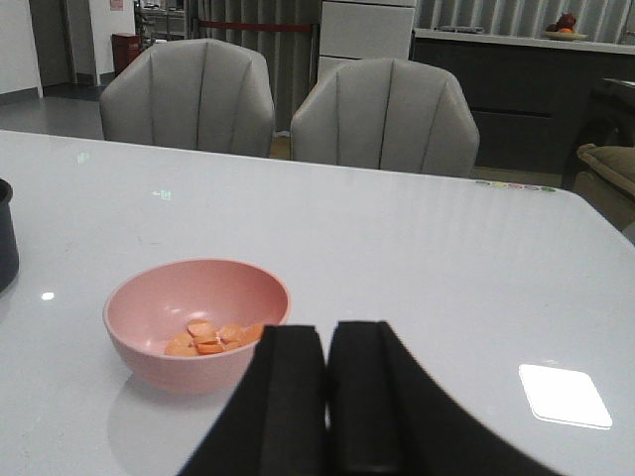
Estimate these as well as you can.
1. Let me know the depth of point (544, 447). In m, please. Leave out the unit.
0.34
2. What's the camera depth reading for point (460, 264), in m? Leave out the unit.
0.58
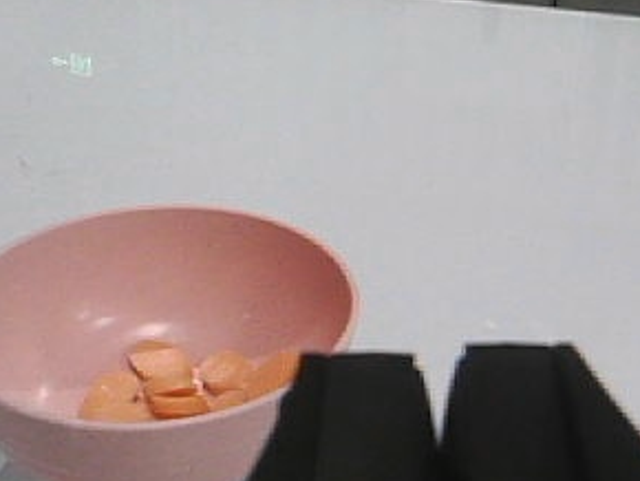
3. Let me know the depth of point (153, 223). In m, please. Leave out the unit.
0.44
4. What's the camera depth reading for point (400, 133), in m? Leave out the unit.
0.65
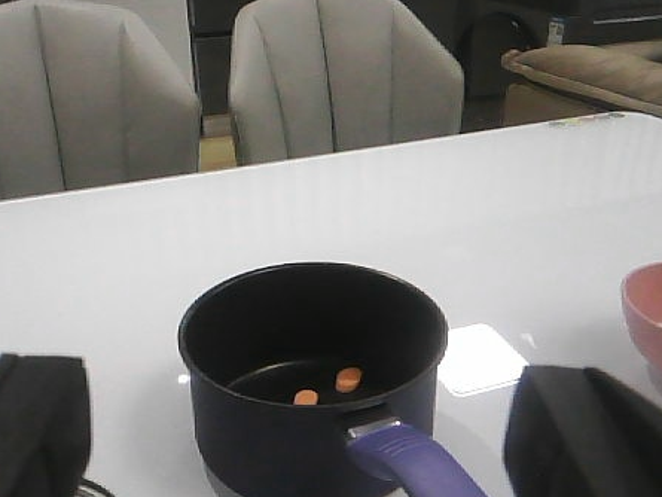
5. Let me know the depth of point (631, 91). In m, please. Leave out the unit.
1.65
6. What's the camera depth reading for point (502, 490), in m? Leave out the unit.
0.46
